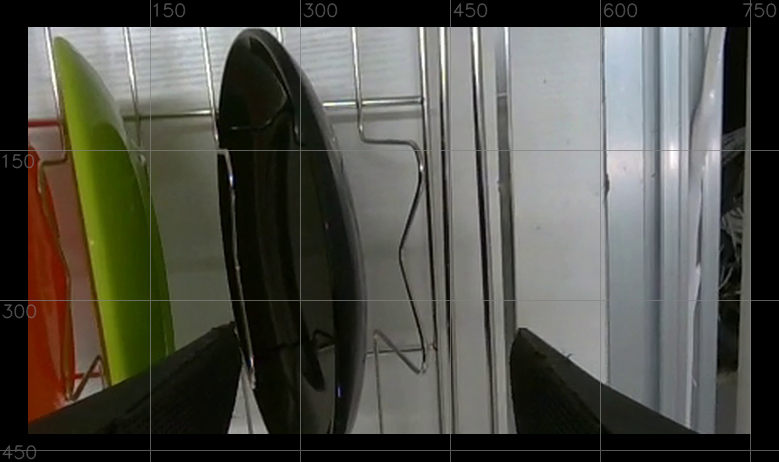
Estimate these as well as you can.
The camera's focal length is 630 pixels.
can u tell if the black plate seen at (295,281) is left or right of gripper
left
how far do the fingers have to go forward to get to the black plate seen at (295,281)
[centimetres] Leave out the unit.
3.7
